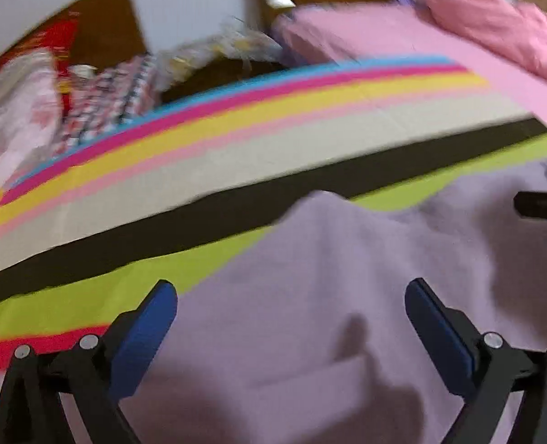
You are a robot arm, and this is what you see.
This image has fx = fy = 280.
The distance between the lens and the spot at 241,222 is 0.199 metres.
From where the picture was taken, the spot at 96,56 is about 1.040 metres away.
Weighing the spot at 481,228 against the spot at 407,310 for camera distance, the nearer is the spot at 407,310.
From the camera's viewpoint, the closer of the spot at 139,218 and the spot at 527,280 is the spot at 527,280.
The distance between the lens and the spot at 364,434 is 0.104 metres.
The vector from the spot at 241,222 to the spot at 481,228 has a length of 0.168 metres.
